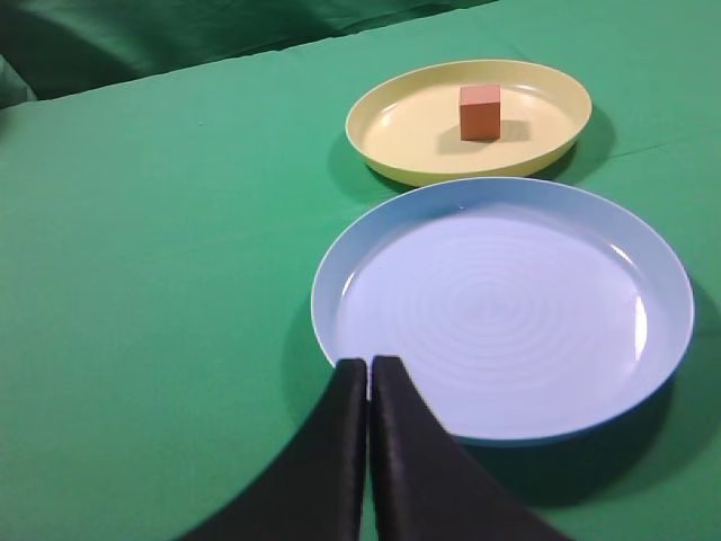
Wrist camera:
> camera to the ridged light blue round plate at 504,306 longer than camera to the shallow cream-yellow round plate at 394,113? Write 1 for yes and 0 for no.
0
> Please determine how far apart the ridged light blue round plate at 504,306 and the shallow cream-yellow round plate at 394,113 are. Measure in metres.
0.260 metres
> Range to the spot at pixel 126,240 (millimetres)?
428 millimetres
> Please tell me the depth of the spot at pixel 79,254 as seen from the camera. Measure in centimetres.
42.3 centimetres
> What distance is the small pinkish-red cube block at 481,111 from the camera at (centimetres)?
45.0 centimetres
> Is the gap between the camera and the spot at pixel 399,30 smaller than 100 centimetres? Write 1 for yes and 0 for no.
1
